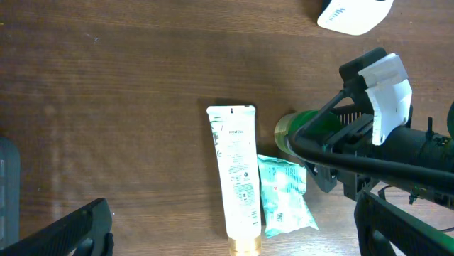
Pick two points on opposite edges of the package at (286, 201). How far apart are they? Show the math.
Real span ≈ 10.9 cm
Edge pixels: (280, 159), (291, 230)
Span in pixels = √((291 - 280)² + (230 - 159)²) = 72 px
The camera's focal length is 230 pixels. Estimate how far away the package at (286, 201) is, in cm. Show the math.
Depth = focal length · real span / span in pixels = 230 · 10.9 / 72 = 34.8 cm
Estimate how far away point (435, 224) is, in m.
0.405
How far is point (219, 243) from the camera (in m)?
0.353
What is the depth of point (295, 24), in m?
0.379
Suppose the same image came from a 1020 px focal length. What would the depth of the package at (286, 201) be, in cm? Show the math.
Depth = focal length · real span / span in pixels = 1020 · 10.9 / 72 = 154.4 cm
